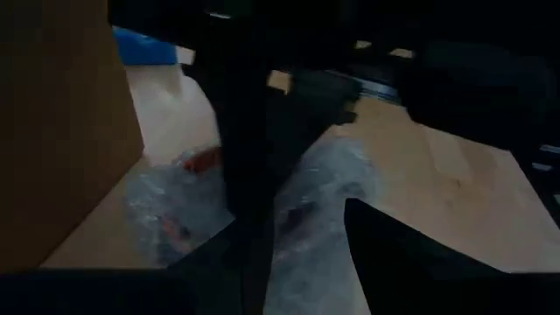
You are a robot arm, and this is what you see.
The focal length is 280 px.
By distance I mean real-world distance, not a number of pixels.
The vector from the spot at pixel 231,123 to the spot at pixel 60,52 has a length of 5.6 inches.
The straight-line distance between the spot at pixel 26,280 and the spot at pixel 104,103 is 9.5 inches.
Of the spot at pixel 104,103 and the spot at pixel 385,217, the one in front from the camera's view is the spot at pixel 385,217.
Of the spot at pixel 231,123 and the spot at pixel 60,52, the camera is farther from the spot at pixel 60,52.
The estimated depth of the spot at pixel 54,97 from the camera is 7.5 inches.
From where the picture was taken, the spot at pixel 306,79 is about 4.8 inches away.
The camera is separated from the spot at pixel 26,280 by 1.3 inches.
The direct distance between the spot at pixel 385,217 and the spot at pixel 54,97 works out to 8.7 inches.
